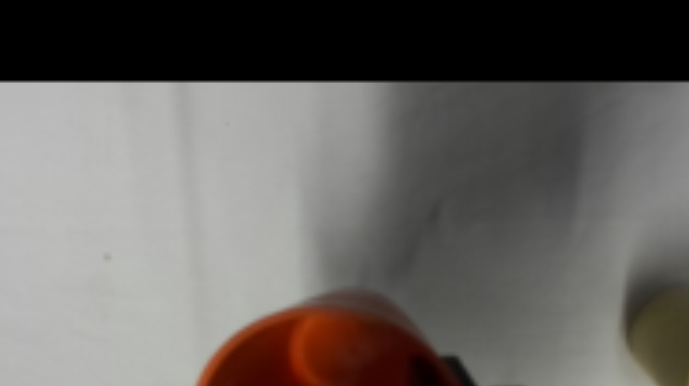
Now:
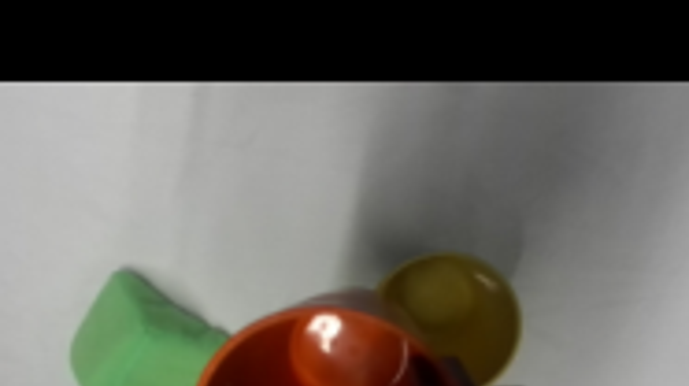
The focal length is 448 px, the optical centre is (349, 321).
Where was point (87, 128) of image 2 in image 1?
[251, 243]
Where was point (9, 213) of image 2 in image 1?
[183, 350]
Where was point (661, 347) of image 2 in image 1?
out of view
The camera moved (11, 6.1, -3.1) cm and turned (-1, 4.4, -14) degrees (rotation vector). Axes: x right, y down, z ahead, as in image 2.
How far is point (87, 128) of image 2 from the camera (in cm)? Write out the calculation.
Match in image 1: (251, 243)
Lens distortion: small
Corrected for the turn = (251, 243) rotated by (1, -4.4, 14) degrees = (238, 207)
Parallax in x = 238 − 87 = 151 px
Pixels from centre = 238 − 349 = -111 px
Depth = (focal length × move right − pixels from centre × move ahead) / parallax = (448 × 11 − (-111) × (-3.1)) / 151 = (4928 − 344.1) / 151 = 4583.9 / 151 = 30.4 cm
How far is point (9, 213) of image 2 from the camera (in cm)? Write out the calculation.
Match in image 1: (183, 350)
Lens distortion: small
Corrected for the turn = (183, 350) rotated by (1, -4.4, 14) degrees = (142, 296)
Parallax in x = 142 − 9 = 133 px
Pixels from centre = 142 − 349 = -207 px
Depth = (focal length × move right − pixels from centre × move ahead) / parallax = (448 × 11 − (-207) × (-3.1)) / 133 = (4928 − 641.7) / 133 = 4286.3 / 133 = 32.2 cm
